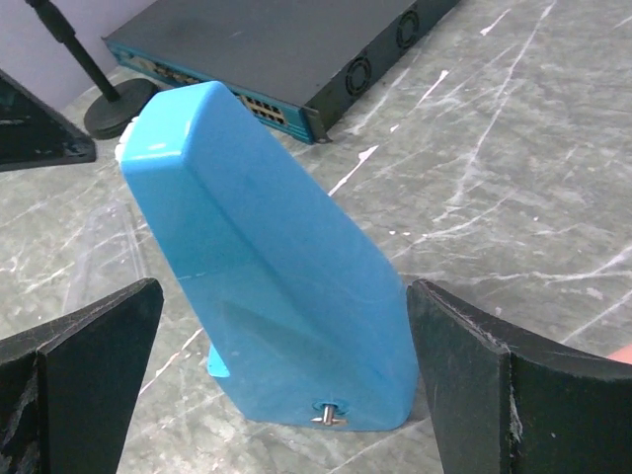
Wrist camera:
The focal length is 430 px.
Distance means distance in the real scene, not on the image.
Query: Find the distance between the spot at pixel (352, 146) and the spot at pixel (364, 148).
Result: Somewhere around 0.013 m.
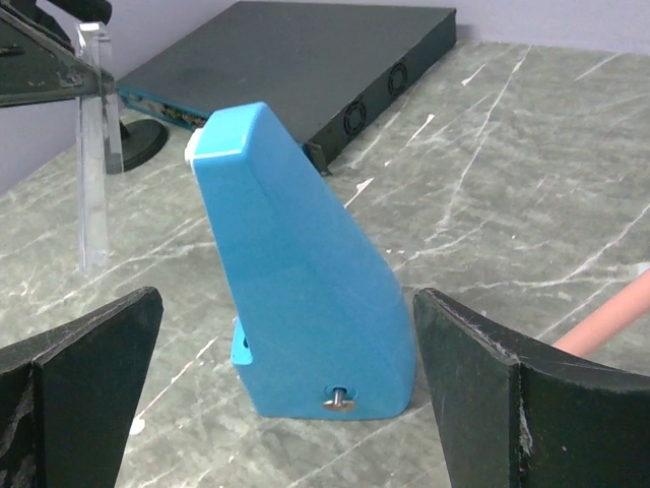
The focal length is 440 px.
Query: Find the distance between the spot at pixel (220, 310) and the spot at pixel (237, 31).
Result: Somewhere around 0.513 m.
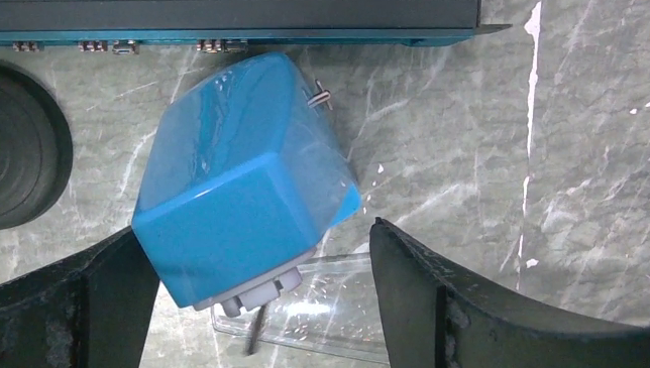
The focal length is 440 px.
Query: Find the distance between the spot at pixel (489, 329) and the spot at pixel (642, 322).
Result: Somewhere around 0.349 m.
